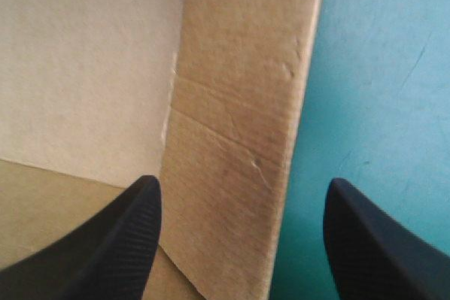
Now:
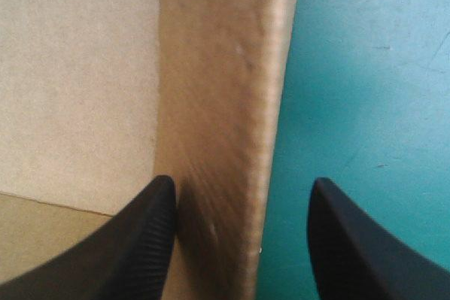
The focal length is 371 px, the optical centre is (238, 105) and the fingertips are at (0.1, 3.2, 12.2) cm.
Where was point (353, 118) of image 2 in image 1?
[346, 128]
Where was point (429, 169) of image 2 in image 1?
[400, 165]
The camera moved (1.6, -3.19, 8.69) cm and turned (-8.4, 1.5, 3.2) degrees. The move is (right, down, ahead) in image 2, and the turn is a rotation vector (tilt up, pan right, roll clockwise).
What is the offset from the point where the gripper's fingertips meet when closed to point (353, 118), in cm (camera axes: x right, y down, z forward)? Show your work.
Same point in image 1: (346, 128)
Lens distortion: small
Corrected for the turn = (346, 128) rotated by (8.4, -1.5, -3.2) degrees = (335, 68)
Shift in y = 68 - 118 = -50 px
Pixels from centre = 68 - 105 = -37 px
Depth = (focal length · move down - pixels from centre · move ahead) / shift = (371 · (-3.19) - (-37) · 8.69) / (-50) = (-1183.49 - (-321.53)) / (-50) = -861.96 / (-50) = 17.2 cm
Right of the camera = (x - centre x) · depth / focal length = (353 - 238) · 17.2 / 371 = 5.3 cm
Down from the camera = (y - centre y) · depth / focal length = (118 - 105) · 17.2 / 371 = 0.6 cm
Offset = (right, down, depth) - fingertips = (5.3, 0.6, 17.2) - (0.1, 3.2, 12.2) = (5.2, -2.6, 5.0) cm
If I closed now, would that point be between the fingertips? no
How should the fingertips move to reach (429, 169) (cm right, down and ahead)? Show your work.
Same point in image 1: (400, 165)
Lens distortion: small
Corrected for the turn = (400, 165) rotated by (8.4, -1.5, -3.2) degrees = (388, 101)
Shift in y = 101 - 169 = -68 px
Pixels from centre = 101 - 105 = -4 px
Depth = (focal length · move down - pixels from centre · move ahead) / shift = (371 · (-3.19) - (-4) · 8.69) / (-68) = (-1183.49 - (-34.76)) / (-68) = -1148.73 / (-68) = 16.9 cm
Right of the camera = (x - centre x) · depth / focal length = (429 - 238) · 16.9 / 371 = 8.7 cm
Down from the camera = (y - centre y) · depth / focal length = (169 - 105) · 16.9 / 371 = 2.9 cm
Offset = (right, down, depth) - fingertips = (8.7, 2.9, 16.9) - (0.1, 3.2, 12.2) = (8.6, -0.3, 4.7) cm
If I closed now, would that point be between the fingertips? no
